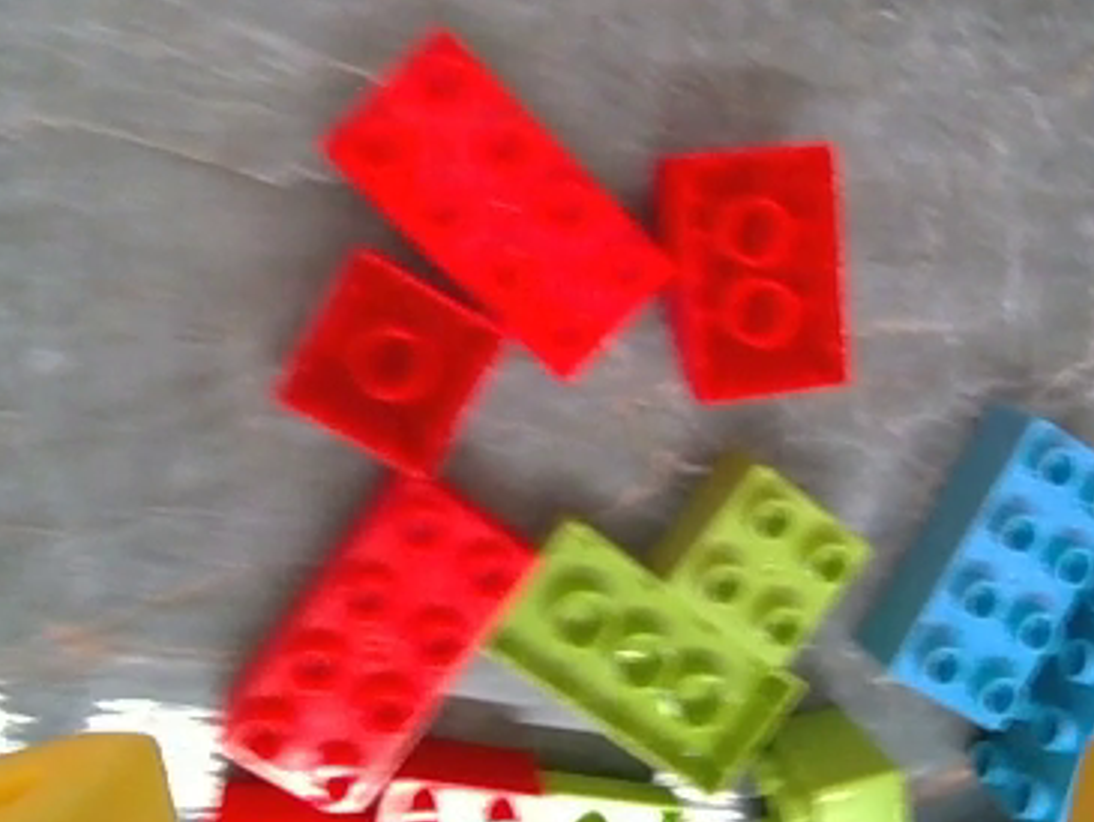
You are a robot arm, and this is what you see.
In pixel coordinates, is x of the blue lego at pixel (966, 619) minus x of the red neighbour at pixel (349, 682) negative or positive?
Positive.

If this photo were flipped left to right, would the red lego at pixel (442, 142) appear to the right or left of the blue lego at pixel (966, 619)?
Right.

